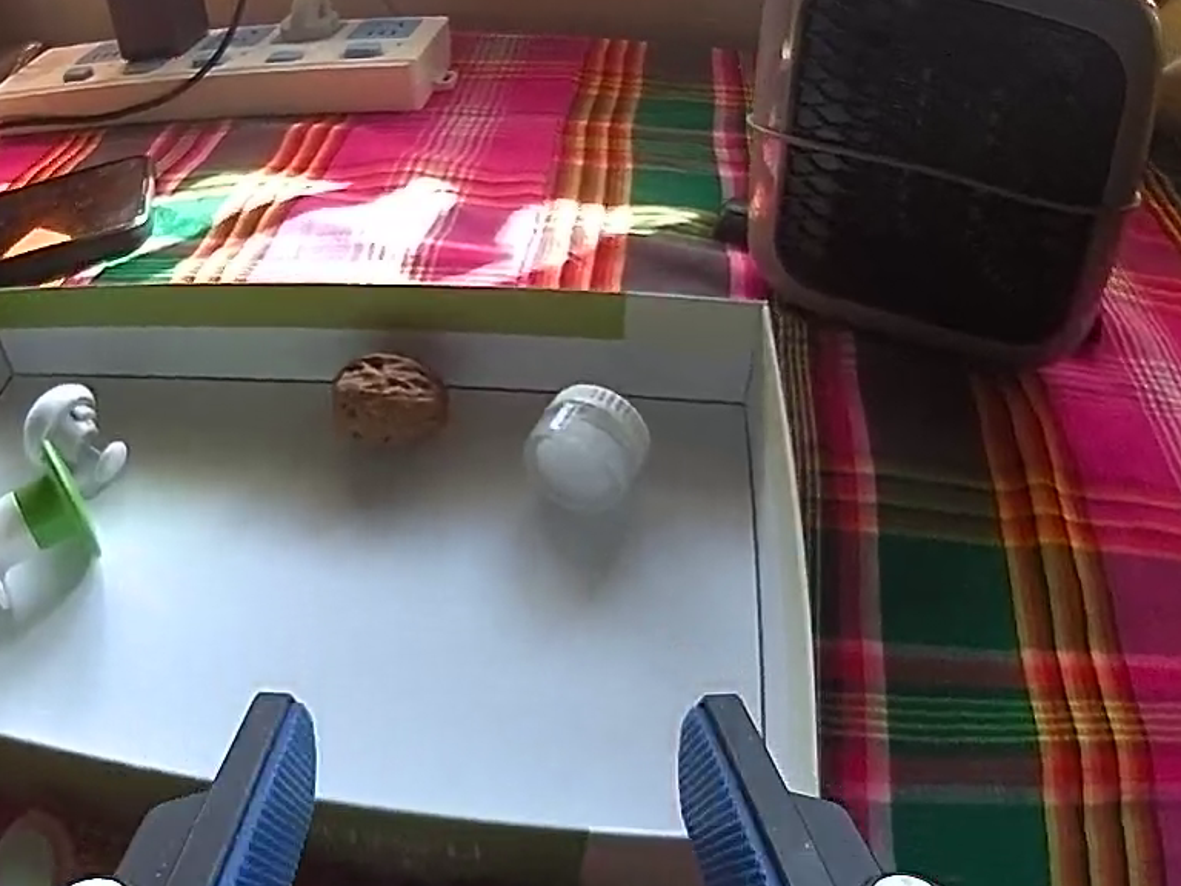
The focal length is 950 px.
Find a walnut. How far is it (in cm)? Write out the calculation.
Location: (388, 402)
Endpoints: (334, 399), (448, 399)
Span in the image = 448 - 334 = 114 px
Real span ~ 2.9 cm
Distance = focal length * real span / span in the image = 950 * 2.9 / 114 = 24.2 cm
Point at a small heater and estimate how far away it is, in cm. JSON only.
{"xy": [952, 97], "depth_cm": 21.6}
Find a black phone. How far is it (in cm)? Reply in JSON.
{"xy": [46, 228], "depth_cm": 34.2}
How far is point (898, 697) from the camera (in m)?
0.193
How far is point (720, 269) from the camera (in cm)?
30.8
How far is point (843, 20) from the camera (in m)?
0.219
